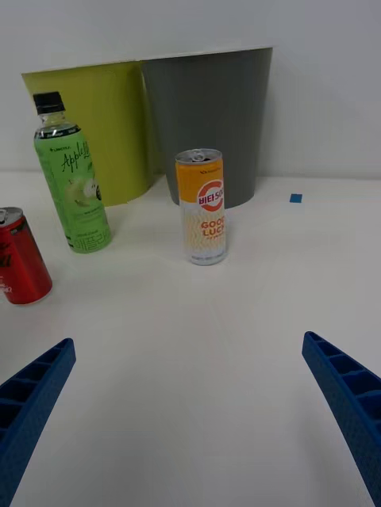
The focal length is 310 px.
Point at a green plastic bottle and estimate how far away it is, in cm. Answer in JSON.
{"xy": [63, 152], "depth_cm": 37.1}
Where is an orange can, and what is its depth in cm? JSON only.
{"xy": [200, 180], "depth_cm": 33.2}
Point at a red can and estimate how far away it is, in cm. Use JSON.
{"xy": [23, 273], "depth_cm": 34.1}
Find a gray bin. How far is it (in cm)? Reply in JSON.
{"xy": [225, 103], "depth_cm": 42.6}
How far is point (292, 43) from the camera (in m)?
0.50
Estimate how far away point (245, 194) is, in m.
0.54
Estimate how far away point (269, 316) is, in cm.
31.4
